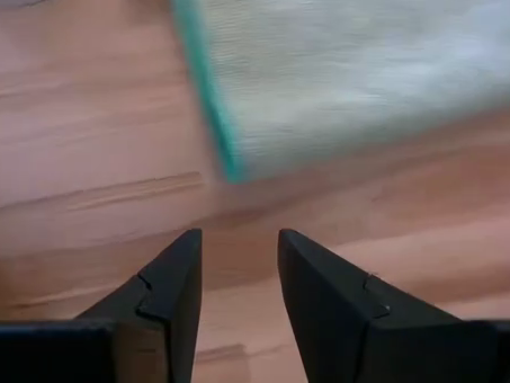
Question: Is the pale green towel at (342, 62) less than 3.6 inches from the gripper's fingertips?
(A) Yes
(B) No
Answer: B

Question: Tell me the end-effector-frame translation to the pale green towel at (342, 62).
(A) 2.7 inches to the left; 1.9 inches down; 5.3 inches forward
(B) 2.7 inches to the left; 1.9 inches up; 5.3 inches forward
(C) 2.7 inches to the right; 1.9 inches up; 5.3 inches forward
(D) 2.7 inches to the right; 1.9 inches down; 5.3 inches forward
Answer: C

